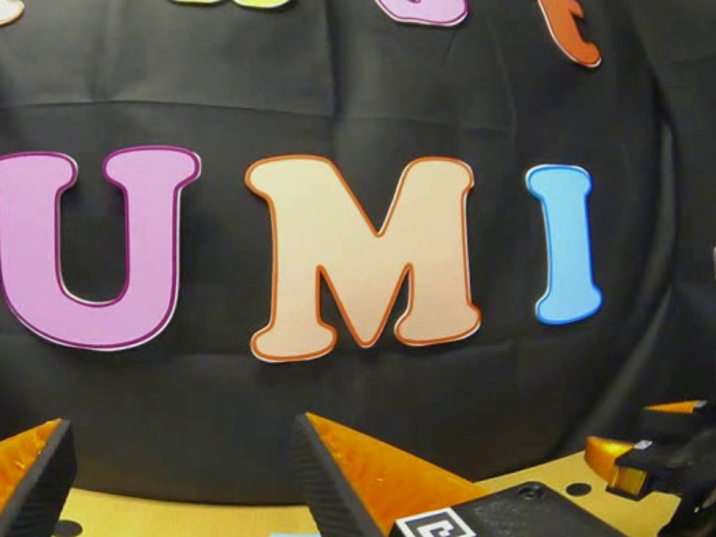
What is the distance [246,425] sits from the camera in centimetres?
55.5

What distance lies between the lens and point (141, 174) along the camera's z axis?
0.476m

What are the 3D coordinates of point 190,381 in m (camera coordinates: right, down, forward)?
(-0.208, 0.173, 0.524)

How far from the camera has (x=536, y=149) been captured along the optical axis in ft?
2.172

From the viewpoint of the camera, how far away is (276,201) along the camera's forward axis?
1.751 ft

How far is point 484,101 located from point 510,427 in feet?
1.916

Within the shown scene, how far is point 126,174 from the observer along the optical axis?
47.0 cm

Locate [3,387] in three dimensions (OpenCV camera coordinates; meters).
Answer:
(-0.476, 0.212, 0.446)

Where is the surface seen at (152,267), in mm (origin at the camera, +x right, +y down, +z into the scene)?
(-250, 0, 492)

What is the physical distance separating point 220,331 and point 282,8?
54.3 centimetres

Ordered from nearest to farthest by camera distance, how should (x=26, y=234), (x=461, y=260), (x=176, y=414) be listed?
(x=26, y=234), (x=176, y=414), (x=461, y=260)

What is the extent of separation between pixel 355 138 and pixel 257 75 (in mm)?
166

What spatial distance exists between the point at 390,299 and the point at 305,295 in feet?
0.374

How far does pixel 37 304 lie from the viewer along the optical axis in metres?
0.451

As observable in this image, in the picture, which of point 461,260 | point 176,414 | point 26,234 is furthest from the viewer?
point 461,260

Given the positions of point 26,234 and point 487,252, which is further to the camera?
point 487,252

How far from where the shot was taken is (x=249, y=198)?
52.6 centimetres

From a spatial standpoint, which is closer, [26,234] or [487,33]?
[26,234]

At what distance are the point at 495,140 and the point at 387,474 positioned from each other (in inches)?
24.80

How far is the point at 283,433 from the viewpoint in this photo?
22.51 inches

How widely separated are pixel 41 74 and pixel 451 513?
69.5 cm

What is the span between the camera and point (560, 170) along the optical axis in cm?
66.8

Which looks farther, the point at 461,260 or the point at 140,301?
the point at 461,260
